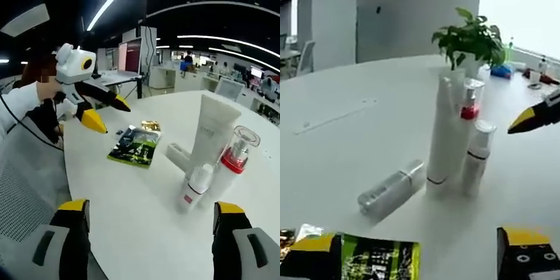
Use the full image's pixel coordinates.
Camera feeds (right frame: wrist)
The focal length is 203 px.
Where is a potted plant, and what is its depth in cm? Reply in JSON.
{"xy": [471, 42], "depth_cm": 87.1}
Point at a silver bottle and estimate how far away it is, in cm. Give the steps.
Pixel: (391, 188)
Endpoints: (386, 177), (403, 203)
Size in the image = √((403 − 386)² + (203 − 177)²) = 31 px
Actual size ≈ 4.6 cm
Distance = focal length × actual size ÷ size in the image = 203 × 4.6 ÷ 31 = 30.1 cm
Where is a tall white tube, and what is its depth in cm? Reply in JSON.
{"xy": [449, 133], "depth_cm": 24.6}
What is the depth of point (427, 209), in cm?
28.3
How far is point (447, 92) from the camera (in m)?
0.214
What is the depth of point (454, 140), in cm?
26.3
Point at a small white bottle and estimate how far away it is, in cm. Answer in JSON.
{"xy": [476, 157], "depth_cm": 26.2}
